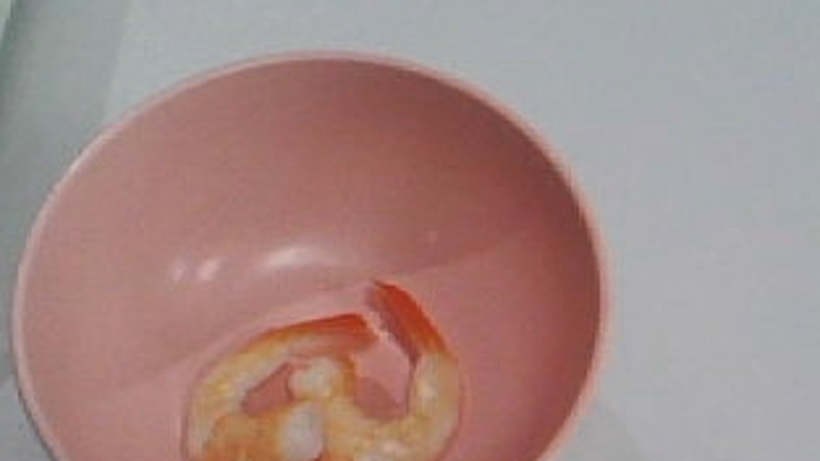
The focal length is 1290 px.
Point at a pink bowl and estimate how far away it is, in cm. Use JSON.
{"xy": [244, 205], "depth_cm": 33.8}
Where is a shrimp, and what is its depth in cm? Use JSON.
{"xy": [239, 443], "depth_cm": 31.9}
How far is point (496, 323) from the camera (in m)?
0.329
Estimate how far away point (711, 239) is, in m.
0.366
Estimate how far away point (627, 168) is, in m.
0.377
